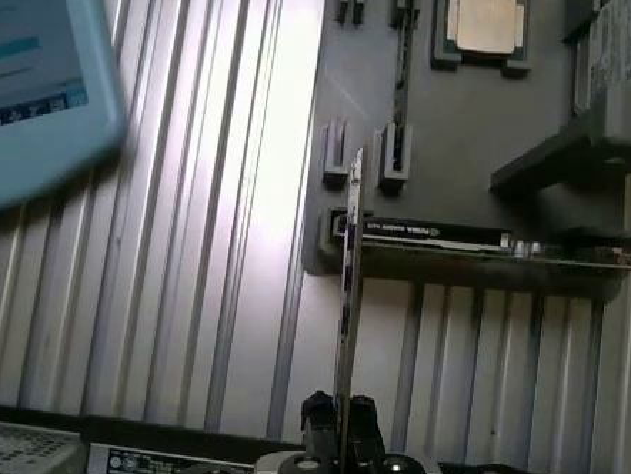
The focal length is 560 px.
Work out how far the expansion card at (x=508, y=244) is from the camera's viewpoint.
A) 0.293 m B) 0.459 m
A)
Give the depth of the square silver processor at (x=481, y=22) relative to the camera.
A) 0.369 m B) 0.255 m C) 0.775 m D) 0.535 m
A)
Compute the depth of the spot at (x=241, y=184) in camera coordinates.
A) 0.258 m B) 0.366 m
B)
From where this photo was taken, how far away is the spot at (x=417, y=44)?
A) 0.823 m B) 1.784 m C) 0.379 m D) 3.868 m
C)
Quick one: depth of the spot at (x=438, y=313)?
A) 0.965 m B) 0.364 m C) 1.571 m D) 0.592 m
B)
Distance from the square silver processor at (x=481, y=22) to the spot at (x=446, y=67)?
A) 0.022 m B) 0.035 m
B)
